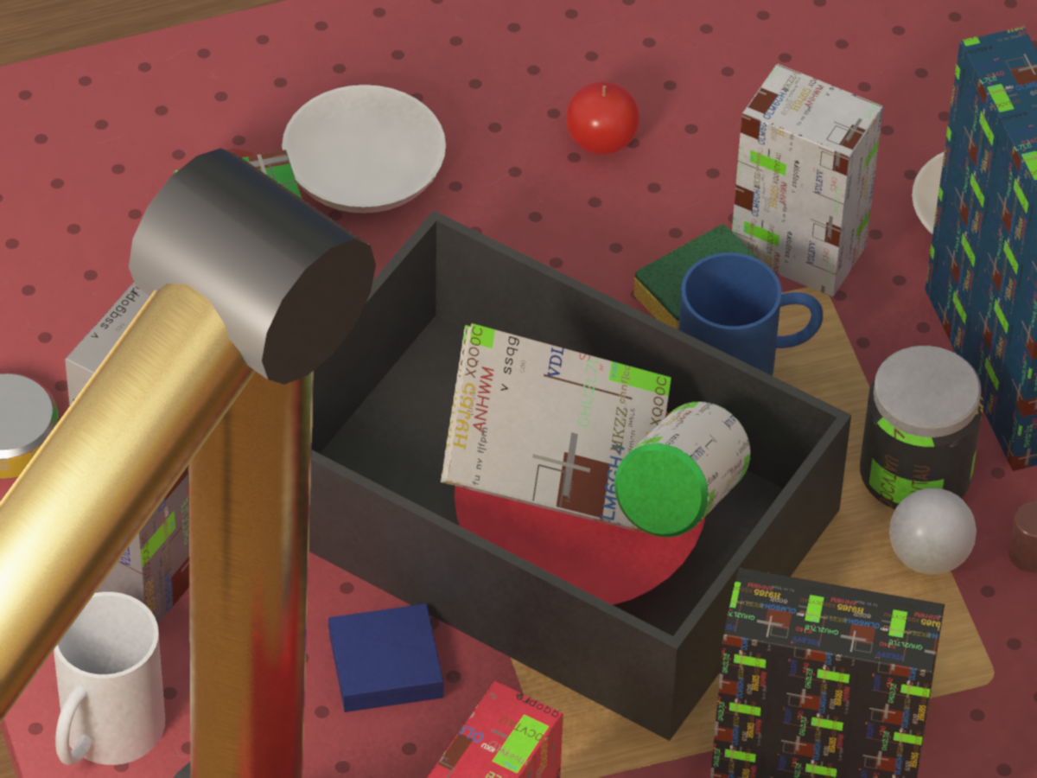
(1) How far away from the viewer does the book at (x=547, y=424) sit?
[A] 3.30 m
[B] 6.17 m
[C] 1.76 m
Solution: [A] 3.30 m
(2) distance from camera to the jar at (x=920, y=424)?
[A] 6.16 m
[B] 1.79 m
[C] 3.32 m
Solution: [C] 3.32 m
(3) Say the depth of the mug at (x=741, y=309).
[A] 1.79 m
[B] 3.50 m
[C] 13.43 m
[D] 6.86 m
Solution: [B] 3.50 m
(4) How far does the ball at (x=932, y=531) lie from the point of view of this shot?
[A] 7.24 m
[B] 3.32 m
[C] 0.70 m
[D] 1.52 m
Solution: [B] 3.32 m
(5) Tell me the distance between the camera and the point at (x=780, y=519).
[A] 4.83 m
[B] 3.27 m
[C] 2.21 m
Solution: [B] 3.27 m
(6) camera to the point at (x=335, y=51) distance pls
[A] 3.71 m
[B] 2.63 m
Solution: [A] 3.71 m
